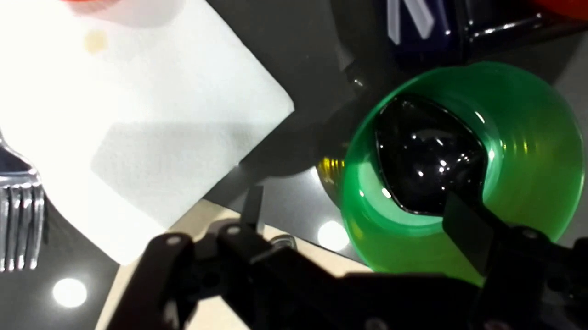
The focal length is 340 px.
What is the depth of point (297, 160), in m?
0.210
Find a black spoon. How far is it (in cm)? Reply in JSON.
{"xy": [430, 156], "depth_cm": 17.9}
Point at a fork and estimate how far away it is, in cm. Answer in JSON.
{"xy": [18, 215], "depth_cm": 21.0}
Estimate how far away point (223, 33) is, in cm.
18.8
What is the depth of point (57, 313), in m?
0.237
